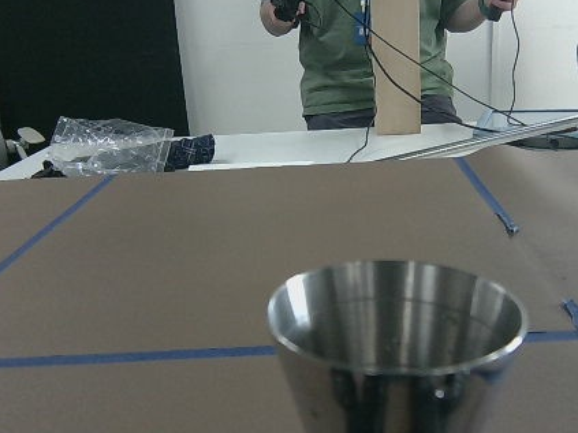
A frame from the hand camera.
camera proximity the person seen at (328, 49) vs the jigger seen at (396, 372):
The jigger
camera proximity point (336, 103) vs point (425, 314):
Point (425, 314)
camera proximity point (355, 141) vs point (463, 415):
Point (463, 415)
